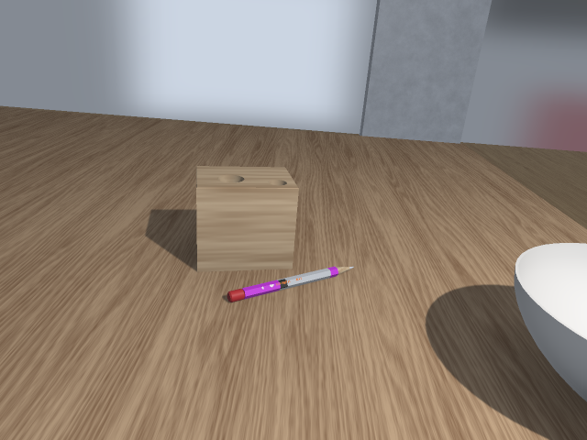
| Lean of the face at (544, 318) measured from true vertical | 9 deg |
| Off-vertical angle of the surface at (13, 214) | 90 deg |
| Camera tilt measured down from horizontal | 23 deg |
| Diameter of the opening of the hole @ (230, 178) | 0.022 meters |
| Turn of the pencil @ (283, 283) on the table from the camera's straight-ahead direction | 57 deg |
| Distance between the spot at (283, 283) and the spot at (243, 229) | 0.055 meters |
